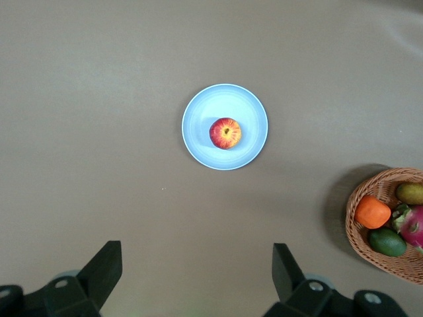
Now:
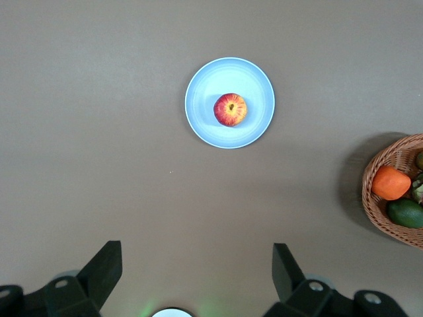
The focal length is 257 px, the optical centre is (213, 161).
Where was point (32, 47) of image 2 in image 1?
[36, 59]
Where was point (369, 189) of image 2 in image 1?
[352, 217]
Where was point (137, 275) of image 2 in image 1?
[120, 290]
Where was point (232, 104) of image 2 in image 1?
[228, 128]
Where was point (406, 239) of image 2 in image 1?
[385, 267]
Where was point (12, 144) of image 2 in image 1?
[4, 151]
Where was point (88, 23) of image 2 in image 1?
[93, 40]
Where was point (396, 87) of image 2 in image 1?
[380, 123]
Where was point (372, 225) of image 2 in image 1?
[354, 251]
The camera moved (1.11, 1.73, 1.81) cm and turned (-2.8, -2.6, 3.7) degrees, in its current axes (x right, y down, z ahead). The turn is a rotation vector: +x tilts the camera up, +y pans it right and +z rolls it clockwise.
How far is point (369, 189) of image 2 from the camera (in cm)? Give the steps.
In image 1: (352, 217)
Lens distortion: small
Corrected for the turn = (352, 217) rotated by (2.8, 2.6, -3.7) degrees = (369, 196)
Shift in y = 196 − 189 = 7 px, too small to triangulate
Depth by eye ≈ 56.2 cm
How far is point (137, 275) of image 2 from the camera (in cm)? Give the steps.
In image 1: (120, 290)
Lens distortion: small
Corrected for the turn = (120, 290) rotated by (2.8, 2.6, -3.7) degrees = (143, 278)
Shift in x = 143 − 137 = 6 px, too small to triangulate
Depth by eye ≈ 68.5 cm
